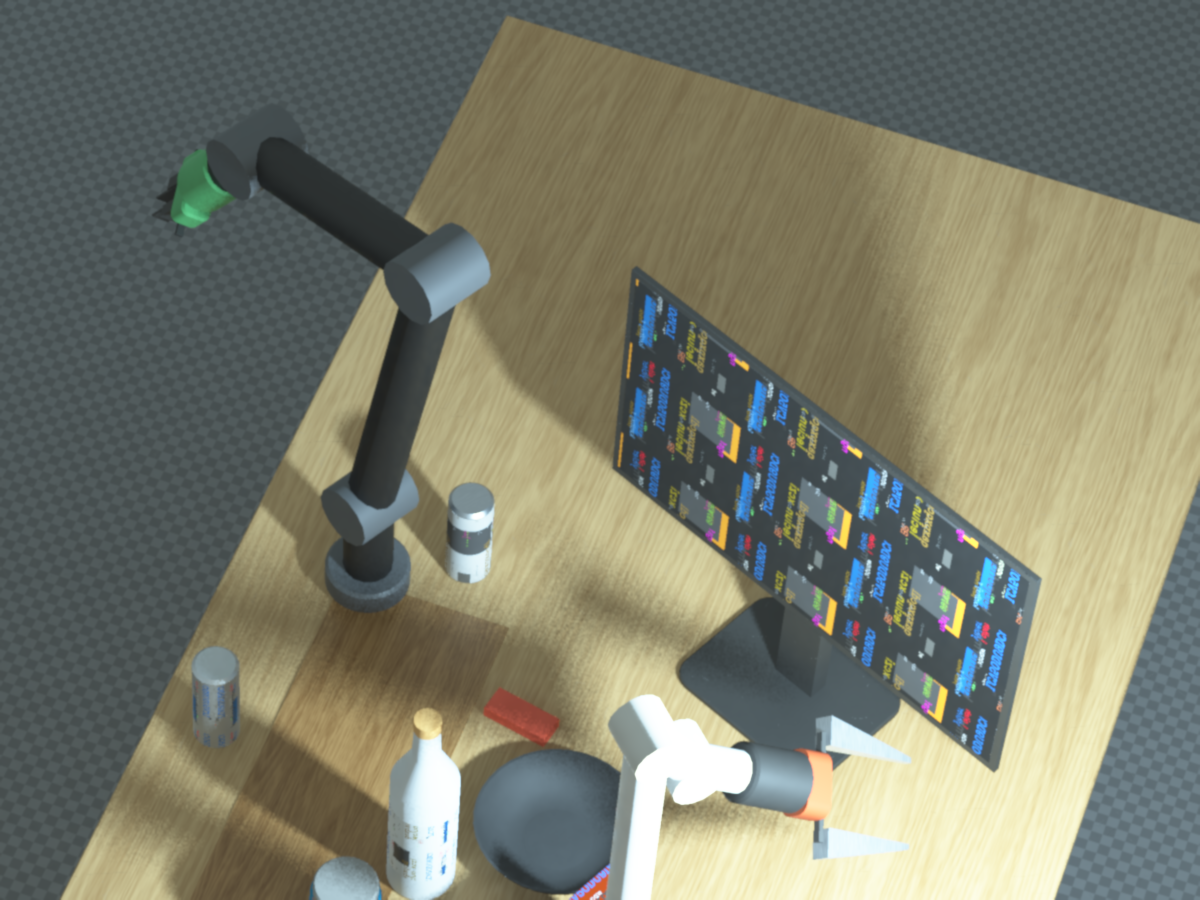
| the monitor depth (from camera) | 504 centimetres |
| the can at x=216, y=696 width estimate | 5 centimetres |
